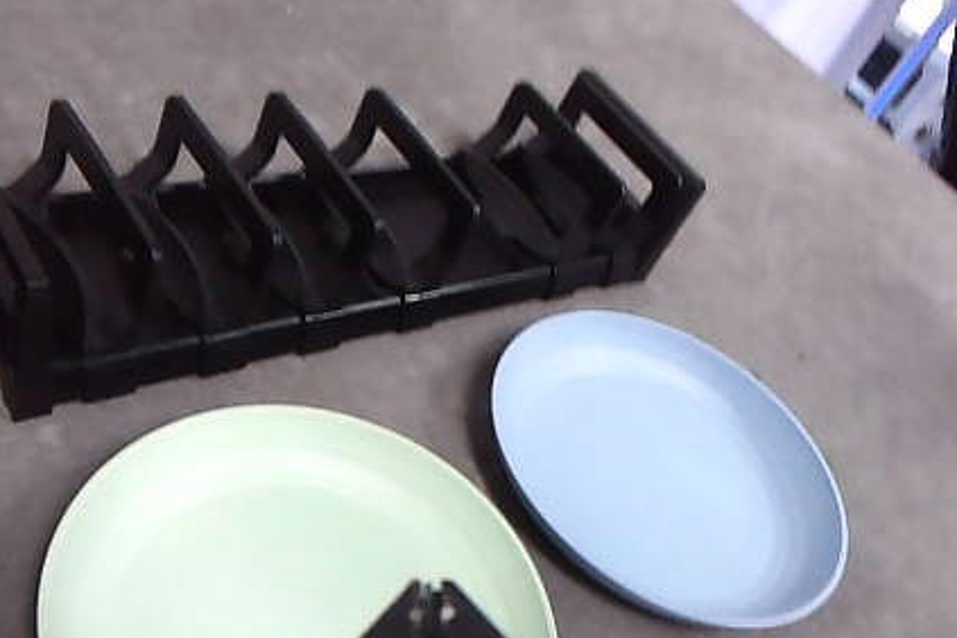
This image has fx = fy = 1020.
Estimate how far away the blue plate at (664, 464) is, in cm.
50.6
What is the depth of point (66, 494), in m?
0.413
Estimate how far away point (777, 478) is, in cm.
56.7
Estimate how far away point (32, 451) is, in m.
0.420
